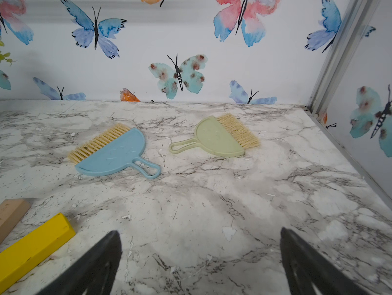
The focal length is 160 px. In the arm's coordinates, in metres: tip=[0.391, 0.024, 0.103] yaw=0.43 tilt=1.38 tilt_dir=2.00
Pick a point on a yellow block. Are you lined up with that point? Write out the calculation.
Yellow block: at (18, 255)
Spot straight below the gripper: (195, 293)
Error right in the image: about -0.180 m
Error up in the image: about 0.023 m
Image right, in the arm's axes = (cos(yaw), sin(yaw)) = (cos(0.43), sin(0.43)) = (0.909, 0.417)
Image up, in the arm's axes = (-sin(yaw), cos(yaw)) = (-0.417, 0.909)
Move = error right * image right + error up * image up = -0.180 * (0.909, 0.417) + 0.023 * (-0.417, 0.909) = (-0.173, -0.054) m
Target = tip + move = (0.391, 0.024) + (-0.173, -0.054) = (0.218, -0.030) m
Distance to move = sqrt((-0.173)^2 + (-0.054)^2) = 0.181 m
Lined up (within 0.02 m)? 0.181 >= 0.02, so no
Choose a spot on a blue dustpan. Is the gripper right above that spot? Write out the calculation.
Blue dustpan: at (114, 153)
Spot straight below the gripper: (195, 293)
Error right in the image: about -0.142 m
Error up in the image: about 0.173 m
Image right, in the arm's axes = (cos(yaw), sin(yaw)) = (cos(0.43), sin(0.43)) = (0.909, 0.417)
Image up, in the arm's axes = (-sin(yaw), cos(yaw)) = (-0.417, 0.909)
Move = error right * image right + error up * image up = -0.142 * (0.909, 0.417) + 0.173 * (-0.417, 0.909) = (-0.201, 0.098) m
Target = tip + move = (0.391, 0.024) + (-0.201, 0.098) = (0.190, 0.122) m
Distance to move = sqrt((-0.201)^2 + 0.098^2) = 0.224 m
Lined up (within 0.02 m)? 0.224 >= 0.02, so no
